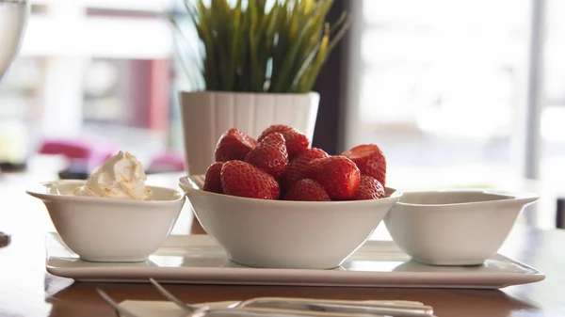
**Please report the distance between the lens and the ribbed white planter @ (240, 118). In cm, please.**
around 122.4 centimeters

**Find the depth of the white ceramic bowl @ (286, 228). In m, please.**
around 0.870 meters

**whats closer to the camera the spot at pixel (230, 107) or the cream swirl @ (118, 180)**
the cream swirl @ (118, 180)

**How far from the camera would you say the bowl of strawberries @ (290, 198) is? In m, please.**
around 0.887 meters

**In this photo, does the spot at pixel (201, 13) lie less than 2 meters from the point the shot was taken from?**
yes

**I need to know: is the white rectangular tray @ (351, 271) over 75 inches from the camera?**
no

